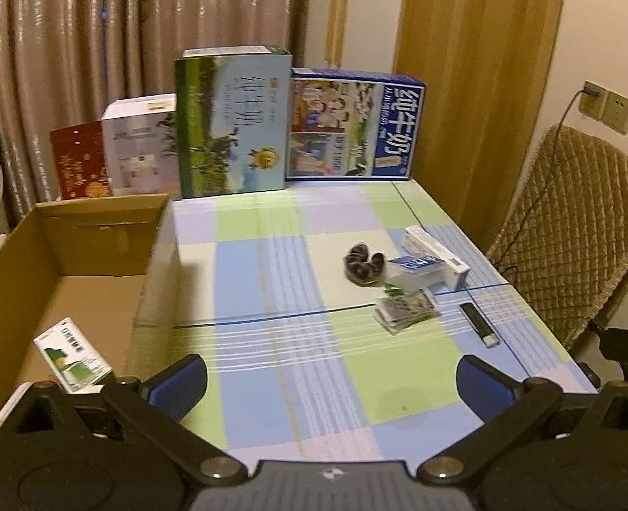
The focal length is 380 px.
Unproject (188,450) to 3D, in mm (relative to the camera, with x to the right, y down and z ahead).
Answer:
(-25, 37, 64)

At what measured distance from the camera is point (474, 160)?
99.5 cm

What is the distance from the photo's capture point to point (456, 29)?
74.8cm

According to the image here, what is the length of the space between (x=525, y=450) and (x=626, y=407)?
0.04 metres

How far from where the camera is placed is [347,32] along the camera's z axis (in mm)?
997

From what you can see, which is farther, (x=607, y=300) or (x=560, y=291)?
(x=560, y=291)

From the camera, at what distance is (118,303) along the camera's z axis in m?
0.48

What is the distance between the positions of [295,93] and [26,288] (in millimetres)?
569

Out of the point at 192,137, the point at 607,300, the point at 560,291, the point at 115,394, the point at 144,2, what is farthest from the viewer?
the point at 144,2

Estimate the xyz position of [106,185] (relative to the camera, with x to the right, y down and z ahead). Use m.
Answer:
(-0.404, -0.136, 0.659)

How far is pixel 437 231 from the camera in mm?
685

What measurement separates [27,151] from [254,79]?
136.2 centimetres

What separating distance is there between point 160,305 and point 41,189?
153.8cm

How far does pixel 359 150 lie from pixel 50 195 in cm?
146.0

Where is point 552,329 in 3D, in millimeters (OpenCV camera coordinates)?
(654, 201, 891)

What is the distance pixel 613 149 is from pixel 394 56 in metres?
0.58

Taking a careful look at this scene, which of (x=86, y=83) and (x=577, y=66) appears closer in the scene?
(x=577, y=66)

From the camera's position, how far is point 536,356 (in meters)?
0.45

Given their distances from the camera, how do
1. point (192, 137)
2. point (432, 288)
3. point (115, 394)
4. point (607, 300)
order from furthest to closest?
point (607, 300) → point (192, 137) → point (432, 288) → point (115, 394)

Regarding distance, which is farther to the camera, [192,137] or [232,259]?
[192,137]

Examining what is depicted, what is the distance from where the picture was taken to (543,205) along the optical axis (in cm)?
91.4

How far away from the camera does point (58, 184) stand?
1.961 ft

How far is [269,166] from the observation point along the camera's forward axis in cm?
72.5
